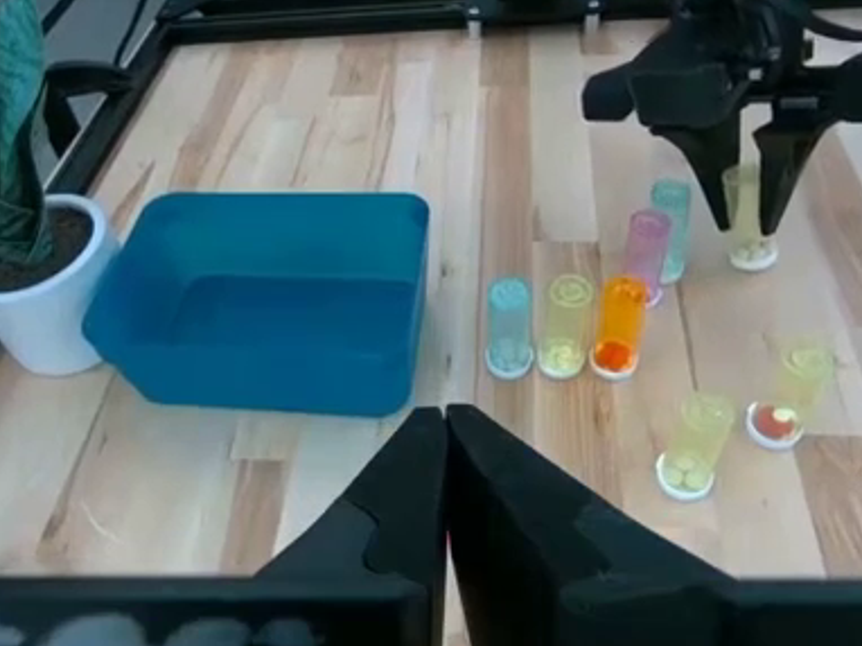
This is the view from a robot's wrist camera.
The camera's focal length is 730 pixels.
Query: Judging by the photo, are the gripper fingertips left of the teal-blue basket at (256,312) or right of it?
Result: right
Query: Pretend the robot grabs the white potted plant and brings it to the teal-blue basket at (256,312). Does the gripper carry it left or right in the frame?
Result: right
